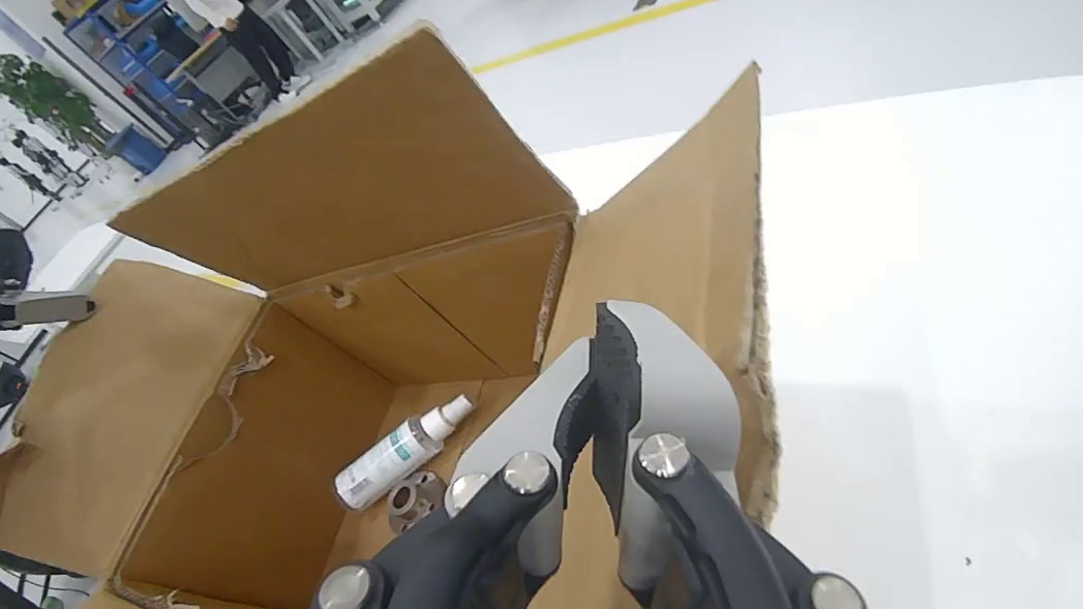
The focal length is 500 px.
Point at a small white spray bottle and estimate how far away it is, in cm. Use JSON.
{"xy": [420, 434], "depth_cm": 42.5}
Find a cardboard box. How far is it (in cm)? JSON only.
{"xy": [136, 461], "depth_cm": 33.7}
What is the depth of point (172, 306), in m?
0.38
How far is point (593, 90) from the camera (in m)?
2.03
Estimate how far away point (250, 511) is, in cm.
39.2
